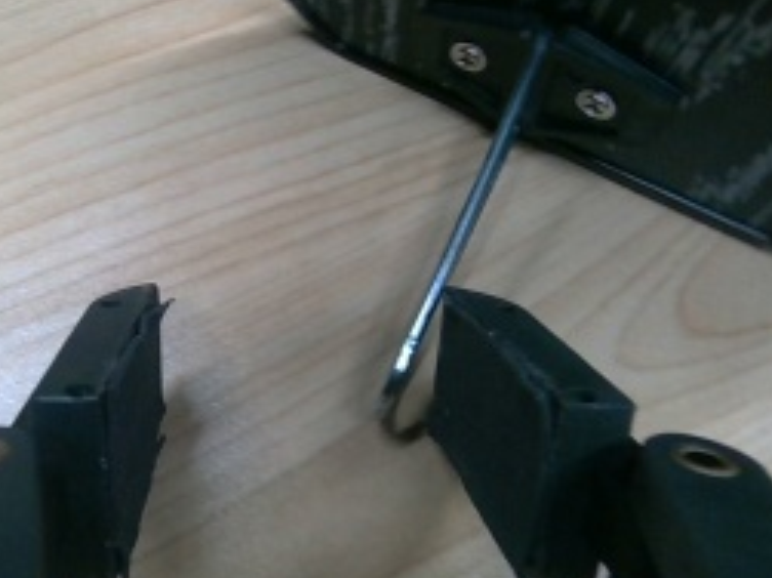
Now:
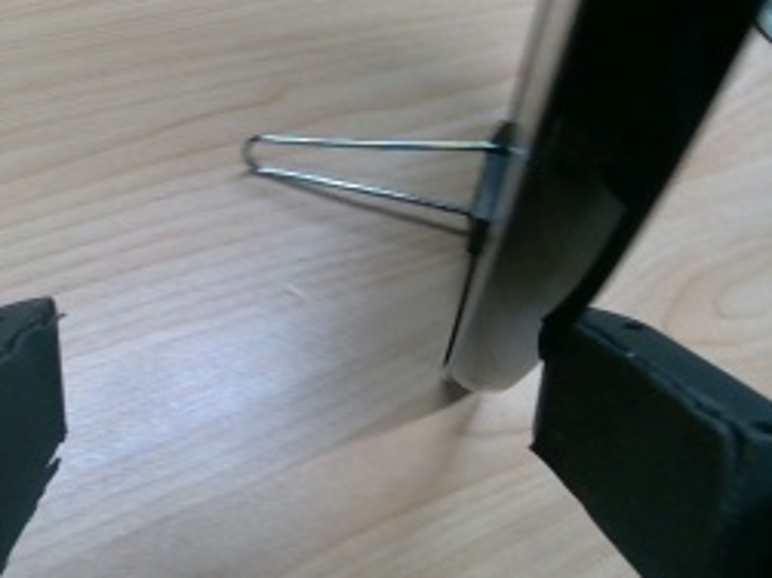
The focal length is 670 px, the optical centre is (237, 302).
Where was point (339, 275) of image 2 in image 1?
[295, 216]
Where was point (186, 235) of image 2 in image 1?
[77, 181]
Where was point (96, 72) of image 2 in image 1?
out of view
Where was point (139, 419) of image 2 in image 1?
out of view
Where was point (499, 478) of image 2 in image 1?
hidden
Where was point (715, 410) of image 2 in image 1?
on the gripper
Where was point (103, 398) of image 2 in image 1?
out of view
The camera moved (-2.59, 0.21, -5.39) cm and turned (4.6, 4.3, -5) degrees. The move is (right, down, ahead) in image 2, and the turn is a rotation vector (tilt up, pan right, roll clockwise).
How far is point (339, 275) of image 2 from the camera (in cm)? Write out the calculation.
In image 1: (295, 216)
Lens distortion: small
With the camera's turn undone = (295, 216) rotated by (-4.6, -4.3, 5) degrees = (249, 274)
Disparity in x = 249 - 339 = -90 px
Pixels from centre = 249 - 237 = 12 px
Depth = (focal length · move right - pixels from centre · move ahead) / disparity = (670 · (-2.59) - 12 · (-5.39)) / (-90) = (-1735.3 - (-64.68)) / (-90) = -1670.62 / (-90) = 18.6 cm
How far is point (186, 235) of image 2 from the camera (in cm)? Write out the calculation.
In image 1: (77, 181)
Lens distortion: small
With the camera's turn undone = (77, 181) rotated by (-4.6, -4.3, 5) degrees = (34, 218)
Disparity in x = 34 - 186 = -152 px
Pixels from centre = 34 - 237 = -203 px
Depth = (focal length · move right - pixels from centre · move ahead) / disparity = (670 · (-2.59) - (-203) · (-5.39)) / (-152) = (-1735.3 - 1094.17) / (-152) = -2829.47 / (-152) = 18.6 cm
